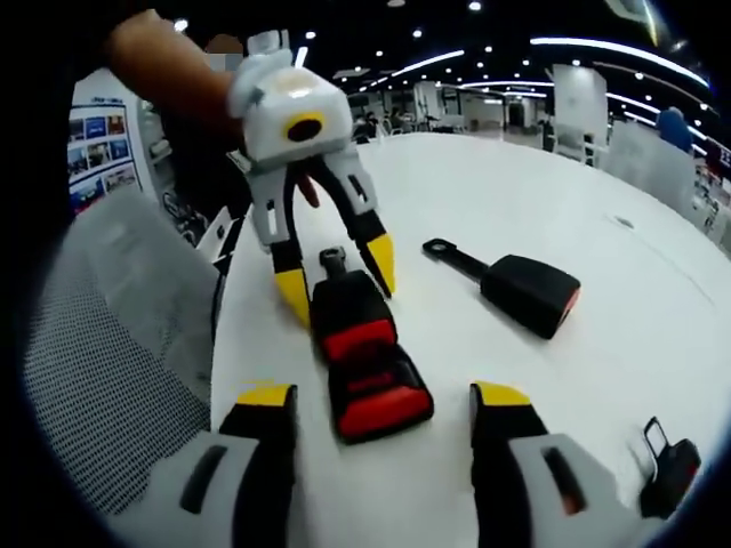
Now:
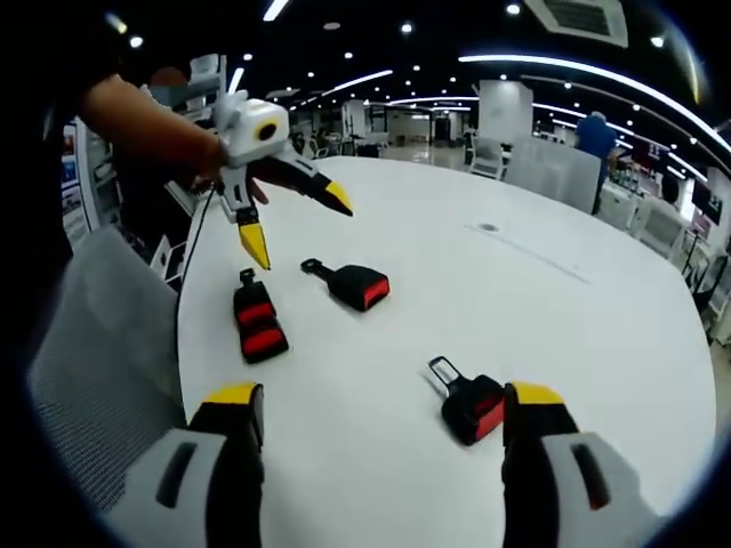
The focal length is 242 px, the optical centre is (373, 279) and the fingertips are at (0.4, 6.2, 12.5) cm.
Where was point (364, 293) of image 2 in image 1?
[562, 310]
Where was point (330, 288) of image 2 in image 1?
[483, 290]
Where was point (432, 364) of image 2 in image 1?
[646, 431]
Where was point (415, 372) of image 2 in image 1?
[621, 441]
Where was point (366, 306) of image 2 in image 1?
[555, 330]
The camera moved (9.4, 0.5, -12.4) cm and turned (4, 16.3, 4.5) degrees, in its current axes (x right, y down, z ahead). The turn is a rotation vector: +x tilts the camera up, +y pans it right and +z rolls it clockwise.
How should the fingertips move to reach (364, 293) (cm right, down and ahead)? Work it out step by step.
Match in image 1: (562, 310)
Lens distortion: too large to triangulate
Depth ≈ 27.3 cm
Right of the camera = (x − centre x) × depth / focal length = (364 − 373) × 27.3 / 242 = -1.0 cm
Down from the camera = (y − centre y) × depth / focal length = (293 − 279) × 27.3 / 242 = 1.6 cm
Offset = (right, down, depth) − fingertips = (-1.0, 1.6, 27.3) − (0.4, 6.2, 12.5) = (-1.4, -4.6, 14.8) cm
Is that point where the fingertips would close? no
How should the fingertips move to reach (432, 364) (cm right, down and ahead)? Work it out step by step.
Match in image 1: (646, 431)
Lens distortion: too large to triangulate
Depth ≈ 21.0 cm
Right of the camera ≈ 5.4 cm
Down from the camera ≈ 7.9 cm
Offset = (right, down, depth) − fingertips = (5.4, 7.9, 21.0) − (0.4, 6.2, 12.5) = (5.0, 1.7, 8.5) cm
Is that point where the fingertips would close? no
